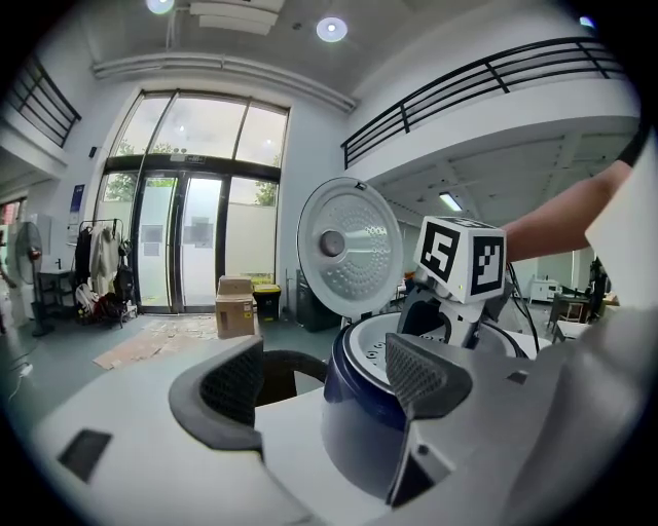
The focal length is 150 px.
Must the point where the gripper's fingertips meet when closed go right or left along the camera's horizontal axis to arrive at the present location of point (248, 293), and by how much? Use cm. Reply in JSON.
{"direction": "left", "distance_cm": 127.5}

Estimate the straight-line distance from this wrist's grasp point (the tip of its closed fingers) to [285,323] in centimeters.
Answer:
270.4

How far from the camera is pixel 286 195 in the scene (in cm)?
302.3

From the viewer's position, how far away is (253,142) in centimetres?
276.1

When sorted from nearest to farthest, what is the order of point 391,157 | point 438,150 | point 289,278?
point 438,150 → point 391,157 → point 289,278

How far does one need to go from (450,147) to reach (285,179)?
292.3 centimetres

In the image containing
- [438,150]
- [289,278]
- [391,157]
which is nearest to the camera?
[438,150]

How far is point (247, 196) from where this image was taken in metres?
2.82

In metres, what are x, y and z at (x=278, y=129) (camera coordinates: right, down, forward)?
(-1.195, -3.182, 3.028)

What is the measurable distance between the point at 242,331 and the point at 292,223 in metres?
2.18

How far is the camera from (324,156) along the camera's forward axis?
135.09 inches

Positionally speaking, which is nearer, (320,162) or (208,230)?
(208,230)

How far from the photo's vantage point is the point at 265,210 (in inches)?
119.58

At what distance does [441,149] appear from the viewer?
152.7 centimetres

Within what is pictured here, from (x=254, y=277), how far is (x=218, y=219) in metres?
1.33

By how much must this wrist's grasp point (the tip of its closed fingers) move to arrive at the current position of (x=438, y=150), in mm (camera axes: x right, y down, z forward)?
(1469, -1533, 1452)

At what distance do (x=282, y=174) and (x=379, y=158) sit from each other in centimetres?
201.0

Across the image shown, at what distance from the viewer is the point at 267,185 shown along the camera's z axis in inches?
119.55

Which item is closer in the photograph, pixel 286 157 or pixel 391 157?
pixel 391 157

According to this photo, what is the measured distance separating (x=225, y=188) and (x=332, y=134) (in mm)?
3057

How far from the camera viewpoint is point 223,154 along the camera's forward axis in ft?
8.05

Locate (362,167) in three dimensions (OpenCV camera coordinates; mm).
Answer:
(703, -1891, 2850)

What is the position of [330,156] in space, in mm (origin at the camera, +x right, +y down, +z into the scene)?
(74, -2644, 3514)

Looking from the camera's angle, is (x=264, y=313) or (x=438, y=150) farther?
(x=264, y=313)

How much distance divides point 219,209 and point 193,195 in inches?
22.50

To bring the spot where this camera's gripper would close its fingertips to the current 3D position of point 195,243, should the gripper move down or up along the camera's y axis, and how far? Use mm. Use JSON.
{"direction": "up", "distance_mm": 365}

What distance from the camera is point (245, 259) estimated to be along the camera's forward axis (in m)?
2.85
